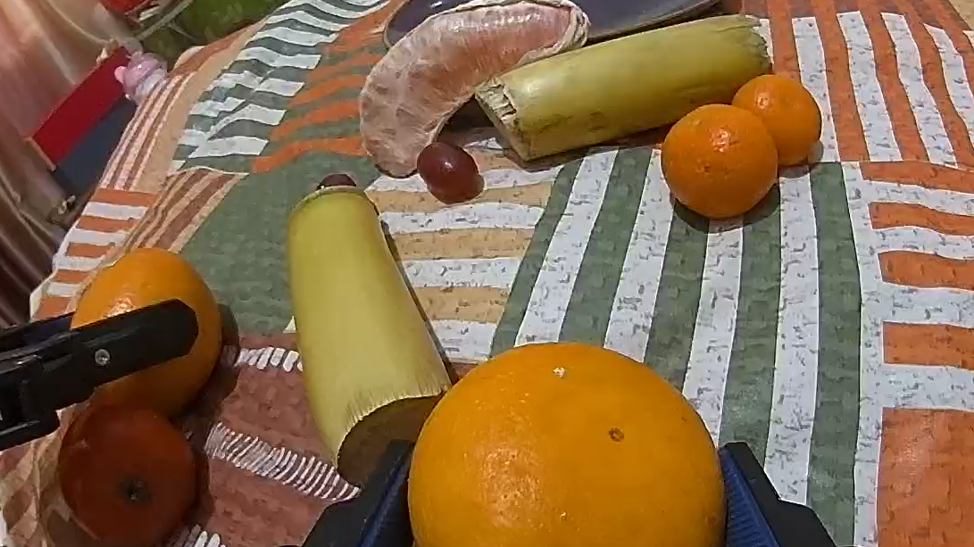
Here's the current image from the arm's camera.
If the robot collected items in top-down order as shown in the photo, which of the red grape located at (450, 171) or the peeled citrus segment located at (457, 67) would be collected earlier? -> the peeled citrus segment
If pixel rows were numbered from the bottom of the photo upward, which of the red grape located at (450, 171) or the peeled citrus segment located at (457, 67) would sit on a higher-numbered row? -> the peeled citrus segment
